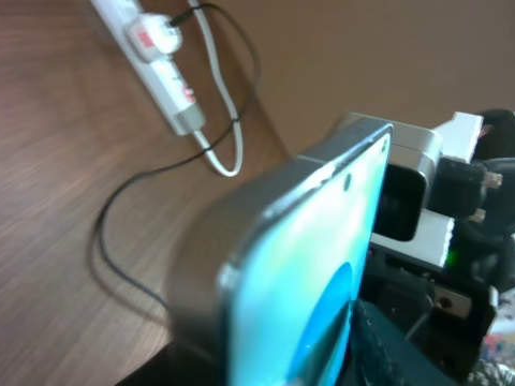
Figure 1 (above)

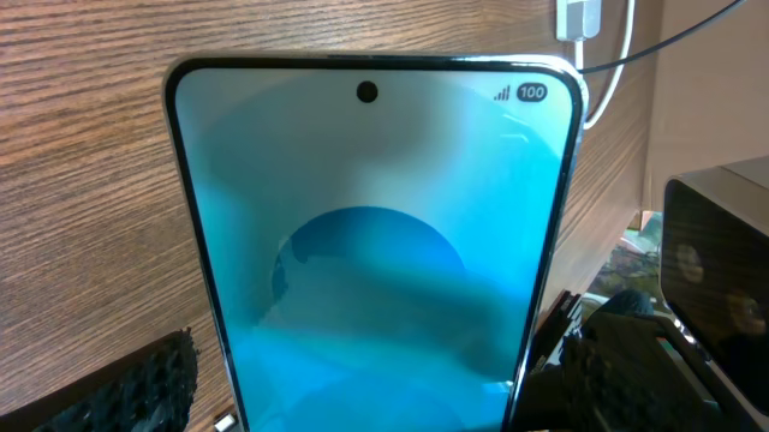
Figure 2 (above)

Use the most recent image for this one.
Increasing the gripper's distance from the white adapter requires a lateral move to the left.
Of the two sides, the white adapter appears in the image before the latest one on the left.
